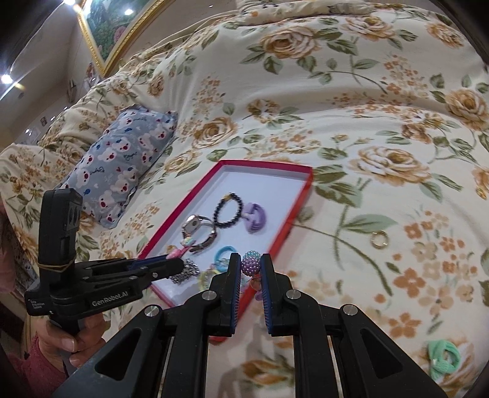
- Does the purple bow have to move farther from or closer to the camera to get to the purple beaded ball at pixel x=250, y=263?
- closer
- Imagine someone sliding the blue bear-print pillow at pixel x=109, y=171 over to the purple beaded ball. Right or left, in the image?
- right
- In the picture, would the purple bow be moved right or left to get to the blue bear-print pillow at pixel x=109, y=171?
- left
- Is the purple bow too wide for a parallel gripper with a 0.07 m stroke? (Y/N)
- N
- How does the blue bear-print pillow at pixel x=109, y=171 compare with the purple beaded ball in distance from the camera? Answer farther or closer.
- farther
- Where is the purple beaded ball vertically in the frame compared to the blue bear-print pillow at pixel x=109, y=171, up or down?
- down
